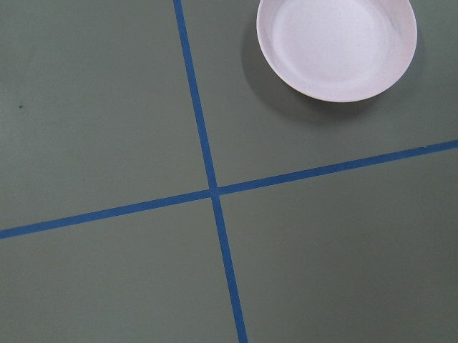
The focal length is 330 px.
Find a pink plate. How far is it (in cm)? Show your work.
Location: (338, 50)
Opposite edges: (262, 51), (414, 51)
Size in the image = 414 - 262 = 152 px
True size ≈ 18.7 cm
Distance from the camera = focal length · true size / size in the image = 330 · 18.7 / 152 = 40.6 cm
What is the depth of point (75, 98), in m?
0.421
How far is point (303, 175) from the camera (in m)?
0.410
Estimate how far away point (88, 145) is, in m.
0.412
